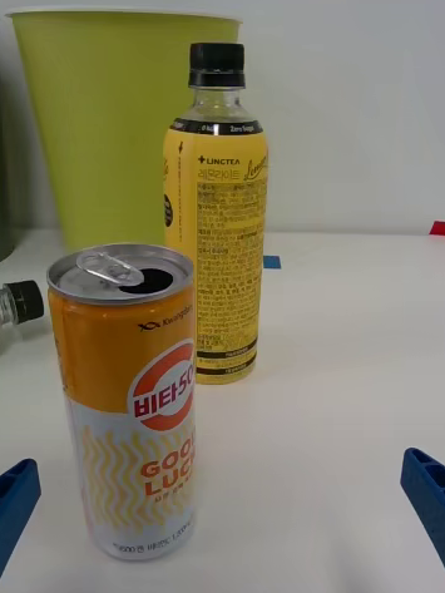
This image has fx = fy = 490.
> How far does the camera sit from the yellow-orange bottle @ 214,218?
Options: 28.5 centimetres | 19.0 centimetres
28.5 centimetres
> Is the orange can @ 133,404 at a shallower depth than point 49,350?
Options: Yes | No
Yes
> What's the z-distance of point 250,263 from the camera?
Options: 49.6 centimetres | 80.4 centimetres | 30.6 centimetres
30.6 centimetres
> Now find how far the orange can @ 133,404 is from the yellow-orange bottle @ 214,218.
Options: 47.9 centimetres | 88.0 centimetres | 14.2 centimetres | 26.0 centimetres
14.2 centimetres
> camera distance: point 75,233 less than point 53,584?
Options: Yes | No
No
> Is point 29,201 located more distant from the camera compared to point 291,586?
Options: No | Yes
Yes
